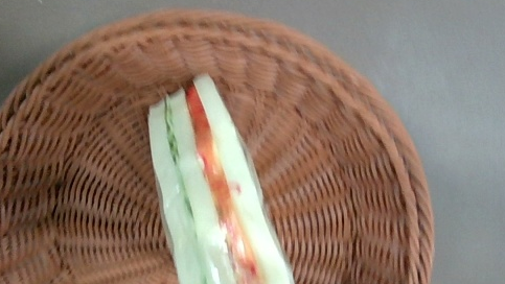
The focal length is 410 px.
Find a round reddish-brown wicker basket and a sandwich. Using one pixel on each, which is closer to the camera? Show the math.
Round reddish-brown wicker basket: pixel (44, 180), depth: about 27.8 cm
Sandwich: pixel (216, 219), depth: about 19.2 cm
Comparison: 19.2 < 27.8
Answer: sandwich
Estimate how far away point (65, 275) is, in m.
0.302
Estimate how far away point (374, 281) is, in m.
0.277
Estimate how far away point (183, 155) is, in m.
0.217
